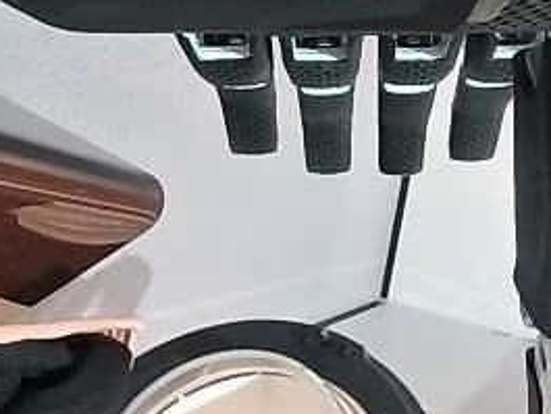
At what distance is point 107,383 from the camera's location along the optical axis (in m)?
0.486

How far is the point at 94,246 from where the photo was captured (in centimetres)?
57.8

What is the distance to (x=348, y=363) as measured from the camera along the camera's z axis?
73.8cm

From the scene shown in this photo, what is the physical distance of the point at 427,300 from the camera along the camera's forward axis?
180.2 cm

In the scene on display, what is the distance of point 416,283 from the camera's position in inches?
71.28

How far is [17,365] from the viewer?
429 millimetres

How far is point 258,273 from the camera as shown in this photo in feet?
4.411

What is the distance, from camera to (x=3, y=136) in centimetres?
47.0

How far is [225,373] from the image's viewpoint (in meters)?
0.715
